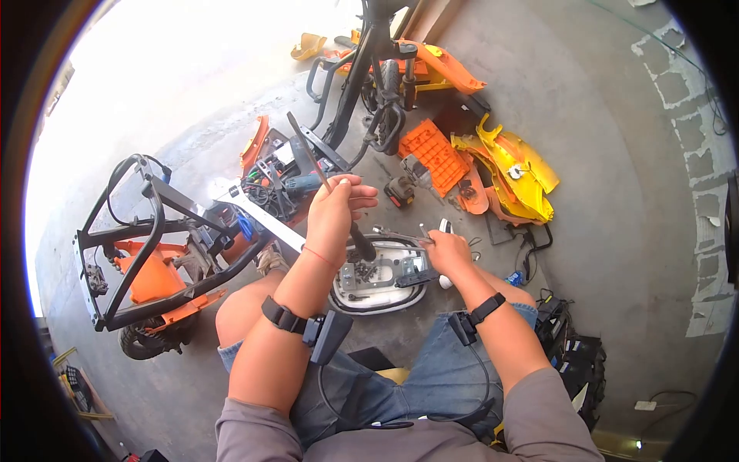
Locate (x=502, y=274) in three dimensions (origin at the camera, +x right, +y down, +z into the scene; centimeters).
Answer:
(61.3, 22.7, 111.6)

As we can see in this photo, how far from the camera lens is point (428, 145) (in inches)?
42.14

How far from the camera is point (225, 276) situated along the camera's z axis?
1.591 feet

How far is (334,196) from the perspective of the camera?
290mm

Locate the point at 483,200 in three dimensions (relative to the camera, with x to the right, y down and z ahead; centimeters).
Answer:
(46.5, -14.2, 105.1)

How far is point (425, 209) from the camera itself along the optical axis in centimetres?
101.0

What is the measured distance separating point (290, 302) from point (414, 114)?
1105 millimetres

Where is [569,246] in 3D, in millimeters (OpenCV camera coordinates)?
(994, 84, 994)

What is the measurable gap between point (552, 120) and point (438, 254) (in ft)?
2.916

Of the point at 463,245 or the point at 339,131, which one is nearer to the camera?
the point at 463,245

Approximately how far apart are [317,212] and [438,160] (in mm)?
913

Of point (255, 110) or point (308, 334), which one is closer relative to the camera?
point (308, 334)

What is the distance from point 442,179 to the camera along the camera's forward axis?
41.75 inches

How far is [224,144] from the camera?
76.2cm

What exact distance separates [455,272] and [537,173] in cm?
87.8

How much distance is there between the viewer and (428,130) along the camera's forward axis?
3.543ft

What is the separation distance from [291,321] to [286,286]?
0.140 feet

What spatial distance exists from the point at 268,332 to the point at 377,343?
2.298 ft

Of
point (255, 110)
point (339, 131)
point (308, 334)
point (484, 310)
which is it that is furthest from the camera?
point (255, 110)

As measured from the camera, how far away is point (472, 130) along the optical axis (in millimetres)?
1033

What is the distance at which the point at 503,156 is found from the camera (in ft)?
3.134

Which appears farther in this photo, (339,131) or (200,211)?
(339,131)

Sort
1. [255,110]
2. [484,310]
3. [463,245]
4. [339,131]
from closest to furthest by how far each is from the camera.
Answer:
[484,310] → [463,245] → [339,131] → [255,110]
